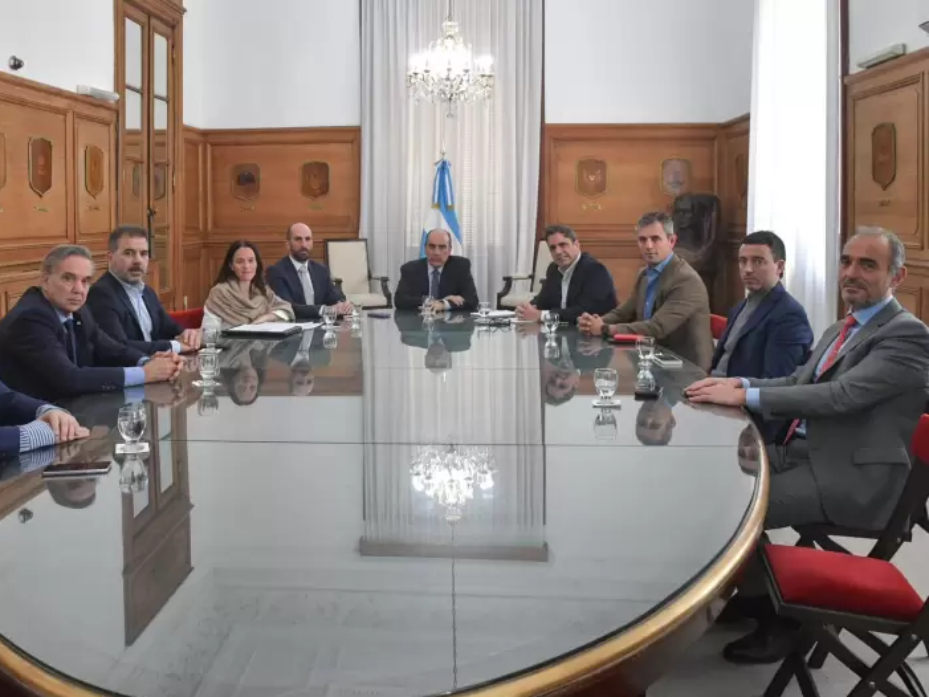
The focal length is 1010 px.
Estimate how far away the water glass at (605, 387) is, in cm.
320.7
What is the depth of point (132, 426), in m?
2.518
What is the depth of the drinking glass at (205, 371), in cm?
362.3
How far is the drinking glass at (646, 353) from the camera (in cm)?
399.2
